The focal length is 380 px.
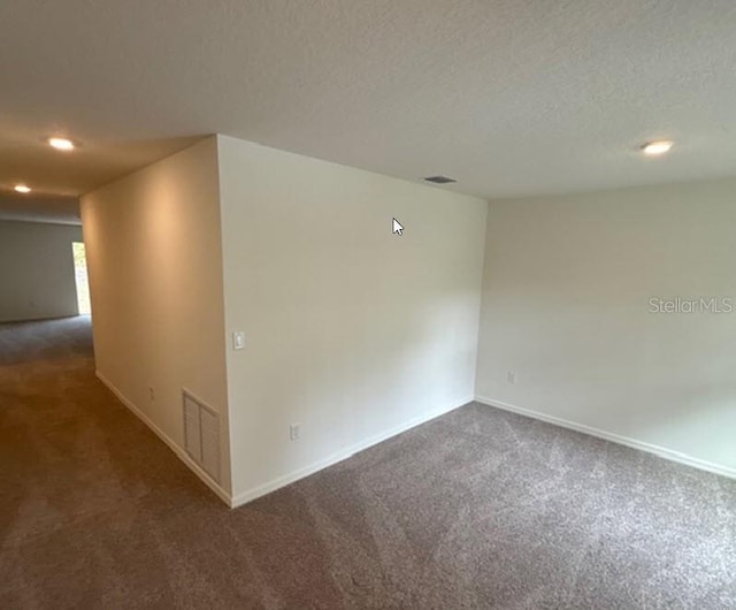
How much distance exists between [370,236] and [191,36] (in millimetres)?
2009

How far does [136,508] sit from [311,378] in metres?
1.37

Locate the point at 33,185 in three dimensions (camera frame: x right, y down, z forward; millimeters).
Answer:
(-3495, -1245, 3977)

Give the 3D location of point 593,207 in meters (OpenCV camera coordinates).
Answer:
(2.09, -0.90, 3.52)

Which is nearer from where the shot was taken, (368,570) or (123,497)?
(368,570)

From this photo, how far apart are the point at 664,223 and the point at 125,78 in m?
3.82

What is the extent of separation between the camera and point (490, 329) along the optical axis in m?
4.34

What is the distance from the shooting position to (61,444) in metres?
3.23

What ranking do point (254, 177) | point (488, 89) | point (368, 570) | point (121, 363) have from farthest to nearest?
1. point (121, 363)
2. point (254, 177)
3. point (368, 570)
4. point (488, 89)

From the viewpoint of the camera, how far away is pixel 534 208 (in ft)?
12.7

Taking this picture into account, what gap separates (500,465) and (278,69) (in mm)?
3086

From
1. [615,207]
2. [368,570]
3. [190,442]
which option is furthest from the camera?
[615,207]

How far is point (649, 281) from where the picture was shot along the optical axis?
3287mm

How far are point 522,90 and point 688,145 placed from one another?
1.35 m

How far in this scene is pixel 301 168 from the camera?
8.48ft

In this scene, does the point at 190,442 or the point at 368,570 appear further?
the point at 190,442

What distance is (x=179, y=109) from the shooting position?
1.80 metres

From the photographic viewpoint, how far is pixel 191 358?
8.92 feet

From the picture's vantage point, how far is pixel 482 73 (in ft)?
4.56

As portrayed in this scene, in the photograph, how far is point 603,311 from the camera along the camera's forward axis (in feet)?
11.6

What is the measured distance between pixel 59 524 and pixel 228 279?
1.79 metres

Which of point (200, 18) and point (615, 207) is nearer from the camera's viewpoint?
point (200, 18)

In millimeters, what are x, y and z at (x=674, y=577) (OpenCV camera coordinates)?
(1630, 1447, 2021)
